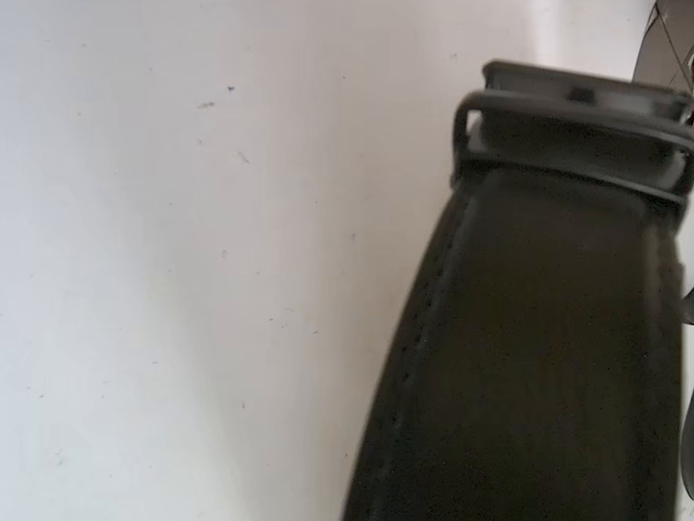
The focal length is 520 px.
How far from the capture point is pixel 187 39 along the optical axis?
0.186 metres

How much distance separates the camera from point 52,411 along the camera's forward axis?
0.180 meters

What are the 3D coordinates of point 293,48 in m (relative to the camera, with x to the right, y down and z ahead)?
(-0.017, -0.071, 0.203)

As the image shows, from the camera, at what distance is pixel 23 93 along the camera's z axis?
0.551 ft

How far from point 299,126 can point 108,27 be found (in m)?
0.064

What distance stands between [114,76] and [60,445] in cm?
10.9

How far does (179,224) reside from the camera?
0.629 feet

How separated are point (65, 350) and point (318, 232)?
93mm

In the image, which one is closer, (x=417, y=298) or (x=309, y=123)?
(x=417, y=298)

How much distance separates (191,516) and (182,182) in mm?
118

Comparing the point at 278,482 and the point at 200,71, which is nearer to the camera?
the point at 200,71

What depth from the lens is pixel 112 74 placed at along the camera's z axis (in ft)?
0.581

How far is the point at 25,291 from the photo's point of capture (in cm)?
17.3

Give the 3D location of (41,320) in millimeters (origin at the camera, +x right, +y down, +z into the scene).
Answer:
(-90, 18, 176)

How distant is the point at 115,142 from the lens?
0.180 metres

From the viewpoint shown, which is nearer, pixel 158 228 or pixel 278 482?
pixel 158 228

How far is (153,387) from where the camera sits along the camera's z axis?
194mm
